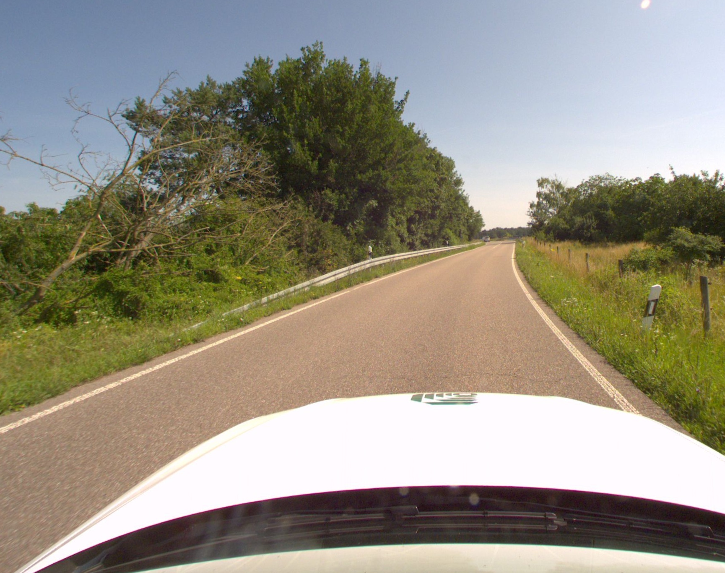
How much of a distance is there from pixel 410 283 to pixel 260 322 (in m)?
6.69

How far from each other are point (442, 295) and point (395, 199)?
1680 centimetres

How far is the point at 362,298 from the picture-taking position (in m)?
10.8

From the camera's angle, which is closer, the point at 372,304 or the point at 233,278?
the point at 372,304

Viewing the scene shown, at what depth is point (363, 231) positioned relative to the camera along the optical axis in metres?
22.1

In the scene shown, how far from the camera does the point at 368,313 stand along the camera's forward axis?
8591 millimetres

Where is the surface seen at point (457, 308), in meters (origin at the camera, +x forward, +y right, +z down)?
(8.71, 2.08, 0.47)

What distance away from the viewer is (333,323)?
782 cm

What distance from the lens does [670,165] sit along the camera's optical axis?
2115 cm

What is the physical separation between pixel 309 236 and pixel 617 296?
540 inches

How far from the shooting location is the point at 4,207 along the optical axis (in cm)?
1106

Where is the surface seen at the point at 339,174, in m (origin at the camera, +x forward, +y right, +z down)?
(20.99, -1.09, -5.66)

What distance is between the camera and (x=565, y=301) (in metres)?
8.12

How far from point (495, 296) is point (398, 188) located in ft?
51.3

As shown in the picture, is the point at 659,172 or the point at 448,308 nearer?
the point at 448,308

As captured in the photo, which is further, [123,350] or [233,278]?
[233,278]

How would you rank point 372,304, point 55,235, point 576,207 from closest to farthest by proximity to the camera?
1. point 372,304
2. point 55,235
3. point 576,207

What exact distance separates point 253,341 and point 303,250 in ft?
42.3

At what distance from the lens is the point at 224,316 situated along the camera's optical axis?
8.14 meters

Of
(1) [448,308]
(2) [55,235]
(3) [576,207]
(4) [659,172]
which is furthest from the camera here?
(3) [576,207]

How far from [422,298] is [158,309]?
19.0ft

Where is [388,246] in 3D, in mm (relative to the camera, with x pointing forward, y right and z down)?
(32148, 2192, -3126)

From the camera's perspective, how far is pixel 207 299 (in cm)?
1089
